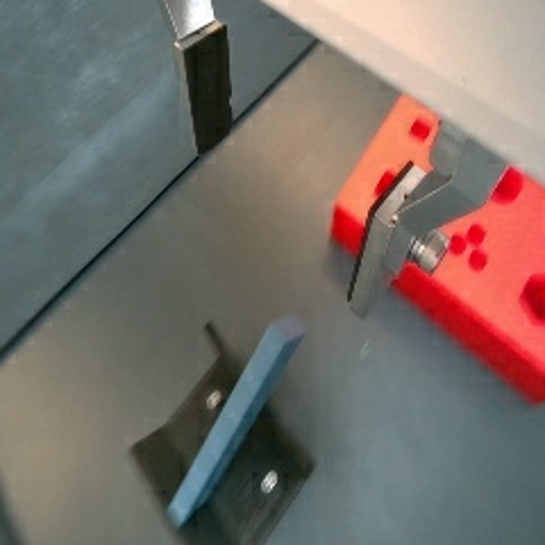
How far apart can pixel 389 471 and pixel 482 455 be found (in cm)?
8.4

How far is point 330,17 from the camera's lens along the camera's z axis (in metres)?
0.078

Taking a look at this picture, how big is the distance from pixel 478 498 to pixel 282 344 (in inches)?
8.61

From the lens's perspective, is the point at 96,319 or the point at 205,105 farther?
the point at 96,319

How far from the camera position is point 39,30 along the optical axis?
35.3cm

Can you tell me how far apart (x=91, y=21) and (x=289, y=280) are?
0.977 feet

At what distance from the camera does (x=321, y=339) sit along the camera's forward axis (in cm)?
36.1

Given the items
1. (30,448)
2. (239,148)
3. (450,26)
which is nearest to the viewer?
(450,26)

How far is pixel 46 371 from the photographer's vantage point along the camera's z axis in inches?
14.27

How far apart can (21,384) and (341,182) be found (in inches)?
15.23

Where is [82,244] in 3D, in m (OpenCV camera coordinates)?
(-0.213, -0.024, 0.390)

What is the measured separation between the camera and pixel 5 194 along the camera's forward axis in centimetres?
35.4

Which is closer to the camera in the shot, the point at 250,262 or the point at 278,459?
the point at 278,459

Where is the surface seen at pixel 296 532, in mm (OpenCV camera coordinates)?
(21, 170, 306)

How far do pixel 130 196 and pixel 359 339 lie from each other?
28.3cm

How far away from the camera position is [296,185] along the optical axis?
0.423 metres

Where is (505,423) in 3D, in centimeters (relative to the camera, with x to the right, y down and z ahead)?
(21.4, 10.4, 32.8)

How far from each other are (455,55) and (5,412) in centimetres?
44.0

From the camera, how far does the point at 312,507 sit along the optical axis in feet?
1.025

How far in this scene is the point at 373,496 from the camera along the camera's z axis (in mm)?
313

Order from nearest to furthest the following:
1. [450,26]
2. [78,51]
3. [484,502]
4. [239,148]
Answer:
[450,26] < [484,502] < [78,51] < [239,148]

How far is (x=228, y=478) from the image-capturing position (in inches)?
12.44

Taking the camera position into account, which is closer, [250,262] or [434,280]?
[434,280]
